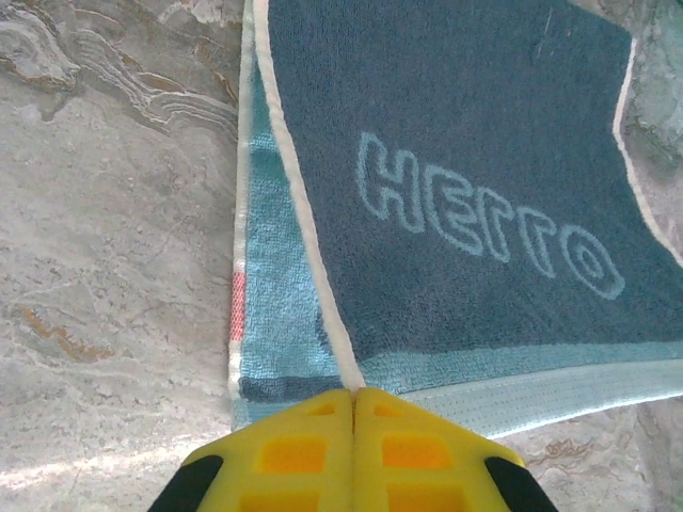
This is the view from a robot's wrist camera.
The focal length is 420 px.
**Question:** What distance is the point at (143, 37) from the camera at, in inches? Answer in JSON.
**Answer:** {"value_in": 6.4}

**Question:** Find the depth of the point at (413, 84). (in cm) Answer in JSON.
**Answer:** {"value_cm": 20.8}

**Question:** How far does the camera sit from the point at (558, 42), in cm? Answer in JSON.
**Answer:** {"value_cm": 26.9}

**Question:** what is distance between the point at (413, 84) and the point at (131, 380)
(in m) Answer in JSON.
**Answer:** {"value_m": 0.184}

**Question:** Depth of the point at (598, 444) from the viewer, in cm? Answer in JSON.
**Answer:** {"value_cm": 30.3}

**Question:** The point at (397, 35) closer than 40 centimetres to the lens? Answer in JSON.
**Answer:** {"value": true}

